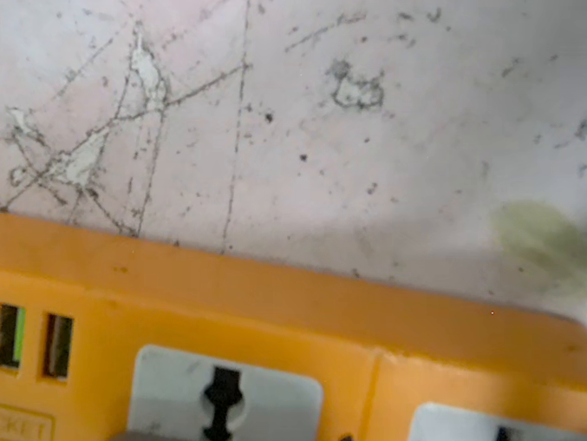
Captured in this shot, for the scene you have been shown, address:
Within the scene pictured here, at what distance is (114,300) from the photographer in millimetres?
103

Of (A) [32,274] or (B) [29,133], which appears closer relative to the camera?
(A) [32,274]

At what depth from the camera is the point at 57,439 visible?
0.108 m

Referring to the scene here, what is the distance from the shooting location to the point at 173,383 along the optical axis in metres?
0.107

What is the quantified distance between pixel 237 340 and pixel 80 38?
2.78 inches

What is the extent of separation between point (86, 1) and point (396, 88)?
0.070m

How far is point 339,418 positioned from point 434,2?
80 millimetres

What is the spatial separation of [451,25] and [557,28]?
0.021 meters

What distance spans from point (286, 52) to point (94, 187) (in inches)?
2.06

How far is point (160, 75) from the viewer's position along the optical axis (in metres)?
0.125

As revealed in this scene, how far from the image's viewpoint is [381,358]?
4.26 inches

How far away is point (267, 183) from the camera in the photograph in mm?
132

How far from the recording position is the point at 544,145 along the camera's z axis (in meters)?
0.134

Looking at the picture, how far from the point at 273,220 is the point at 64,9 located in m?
0.065

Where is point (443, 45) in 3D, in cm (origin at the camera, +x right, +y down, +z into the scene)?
(3.0, -3.5, 12.8)

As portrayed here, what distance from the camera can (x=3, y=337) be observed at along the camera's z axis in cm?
10.6

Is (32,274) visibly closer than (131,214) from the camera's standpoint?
Yes

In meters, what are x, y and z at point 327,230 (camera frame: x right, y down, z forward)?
(0.006, 0.001, 0.135)

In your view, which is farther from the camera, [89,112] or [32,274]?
[89,112]

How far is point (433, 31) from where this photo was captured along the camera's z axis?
0.127 meters

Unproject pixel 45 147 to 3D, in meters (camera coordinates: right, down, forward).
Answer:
(-0.058, -0.016, 0.127)
